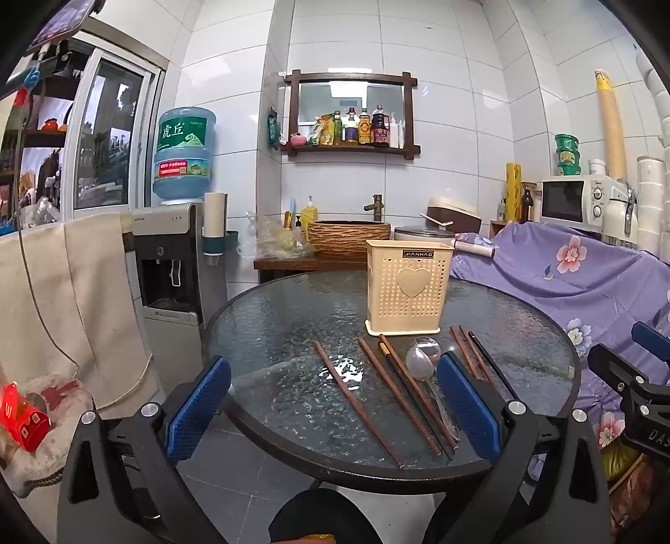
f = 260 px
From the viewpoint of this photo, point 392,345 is 40.3 cm away.
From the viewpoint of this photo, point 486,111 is 117.6 cm away.
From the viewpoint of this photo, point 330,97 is 124.7 cm away.
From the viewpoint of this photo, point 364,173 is 136.4 cm away.
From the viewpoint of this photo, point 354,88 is 121.7 cm away.
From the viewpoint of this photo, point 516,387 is 27.0 cm away.
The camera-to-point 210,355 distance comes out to 35.7 cm.
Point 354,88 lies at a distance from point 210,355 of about 156.8 cm.
